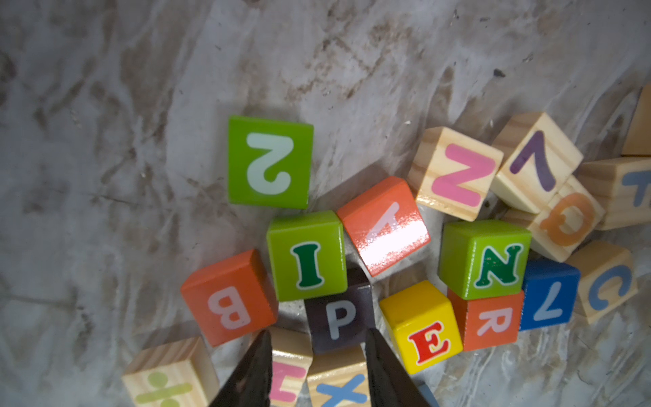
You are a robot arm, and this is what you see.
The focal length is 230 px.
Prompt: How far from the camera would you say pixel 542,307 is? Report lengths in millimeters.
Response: around 115mm

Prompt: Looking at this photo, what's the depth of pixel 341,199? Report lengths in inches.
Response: around 4.1in

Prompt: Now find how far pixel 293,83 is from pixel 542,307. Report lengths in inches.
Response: around 6.1in

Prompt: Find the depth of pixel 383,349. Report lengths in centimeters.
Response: around 8.1cm

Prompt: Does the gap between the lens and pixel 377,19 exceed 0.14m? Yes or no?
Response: no

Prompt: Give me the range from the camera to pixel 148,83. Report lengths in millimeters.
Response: around 85mm

